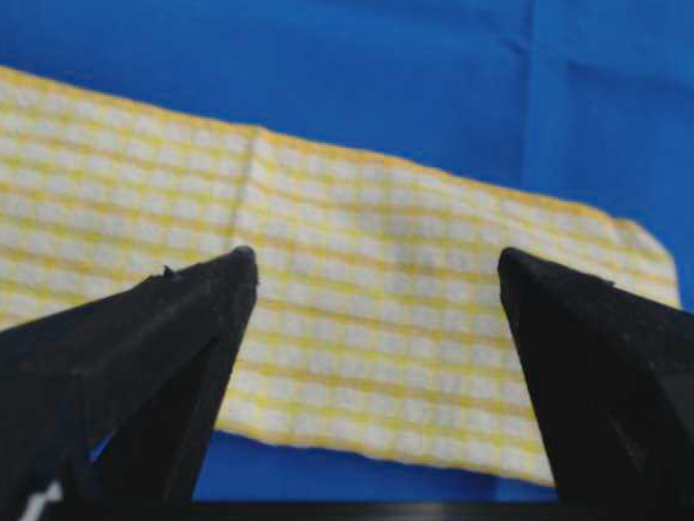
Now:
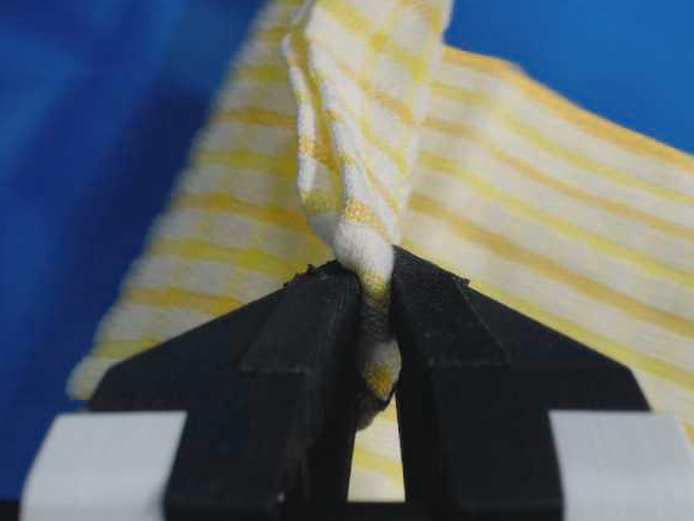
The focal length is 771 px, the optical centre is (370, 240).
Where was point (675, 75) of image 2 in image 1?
[318, 112]
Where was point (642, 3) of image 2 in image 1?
[293, 66]
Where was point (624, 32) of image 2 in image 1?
[281, 88]
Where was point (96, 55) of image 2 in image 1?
out of view
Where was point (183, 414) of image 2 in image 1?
on the gripper
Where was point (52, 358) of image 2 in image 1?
out of view
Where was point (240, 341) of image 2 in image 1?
on the gripper
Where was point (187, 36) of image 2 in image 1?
out of view
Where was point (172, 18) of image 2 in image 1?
out of view
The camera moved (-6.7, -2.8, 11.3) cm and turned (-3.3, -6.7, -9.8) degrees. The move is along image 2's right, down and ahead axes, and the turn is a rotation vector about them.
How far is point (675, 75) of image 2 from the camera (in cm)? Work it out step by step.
Same point in image 1: (318, 112)
Lens distortion: small
With the camera's turn undone = (318, 112) rotated by (3.3, 6.7, 9.8) degrees = (434, 67)
Parallax in x = 434 - 675 = -241 px
Pixels from centre = 434 - 370 = 64 px
Depth = (focal length · move right - pixels from centre · move ahead) / parallax = (771 · (-6.7) - 64 · 11.3) / (-241) = (-5165.7 - 723.2) / (-241) = -5888.9 / (-241) = 24.4 cm
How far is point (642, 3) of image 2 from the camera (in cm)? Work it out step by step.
Same point in image 1: (293, 66)
Lens distortion: small
With the camera's turn undone = (293, 66) rotated by (3.3, 6.7, 9.8) degrees = (417, 16)
Parallax in x = 417 - 642 = -225 px
Pixels from centre = 417 - 370 = 47 px
Depth = (focal length · move right - pixels from centre · move ahead) / parallax = (771 · (-6.7) - 47 · 11.3) / (-225) = (-5165.7 - 531.1) / (-225) = -5696.8 / (-225) = 25.3 cm
